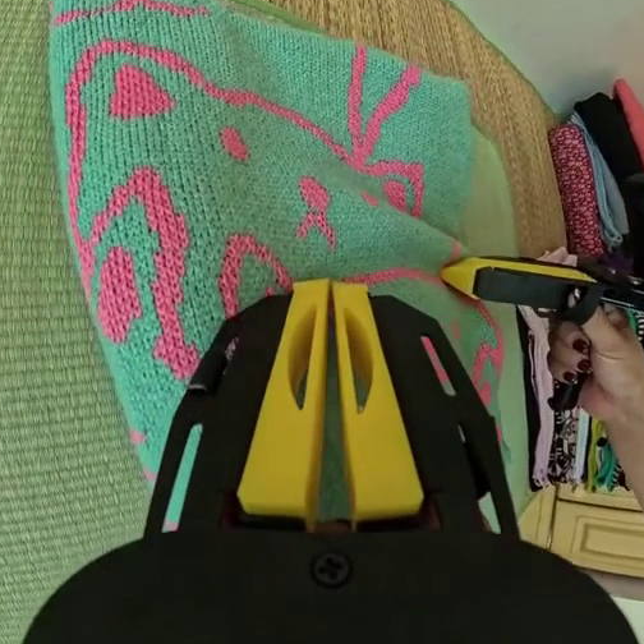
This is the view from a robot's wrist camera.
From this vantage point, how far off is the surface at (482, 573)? Around 4.7 cm.
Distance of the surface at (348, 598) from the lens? That's 4.6 cm.
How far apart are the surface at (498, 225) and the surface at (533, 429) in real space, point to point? 39.9 cm or so.
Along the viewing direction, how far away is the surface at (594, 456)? About 52.9 cm from the camera.
